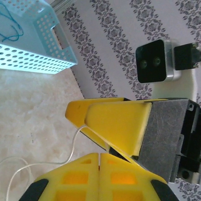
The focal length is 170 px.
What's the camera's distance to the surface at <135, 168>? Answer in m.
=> 0.074 m
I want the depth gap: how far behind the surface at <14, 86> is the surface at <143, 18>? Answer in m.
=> 0.279 m
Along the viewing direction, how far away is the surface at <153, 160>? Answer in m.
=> 0.100 m
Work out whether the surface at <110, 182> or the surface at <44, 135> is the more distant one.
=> the surface at <44, 135>
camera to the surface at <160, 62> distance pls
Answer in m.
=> 0.161 m
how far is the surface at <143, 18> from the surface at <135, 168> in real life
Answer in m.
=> 0.666 m
